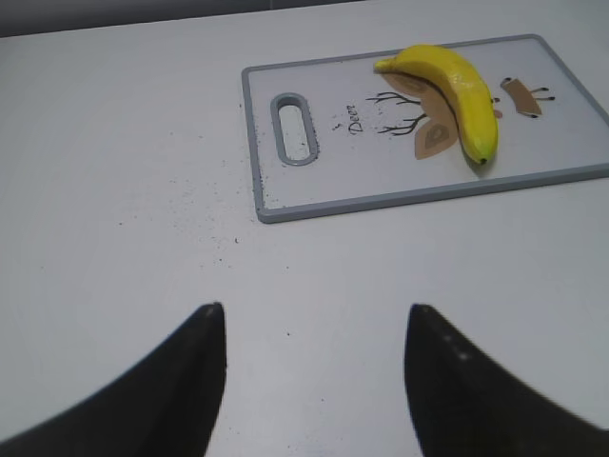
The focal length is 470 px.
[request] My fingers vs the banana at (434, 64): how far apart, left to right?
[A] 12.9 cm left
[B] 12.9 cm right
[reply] [B]
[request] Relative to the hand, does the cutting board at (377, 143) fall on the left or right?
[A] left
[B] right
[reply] [B]
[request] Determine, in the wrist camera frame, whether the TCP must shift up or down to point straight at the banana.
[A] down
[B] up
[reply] [B]
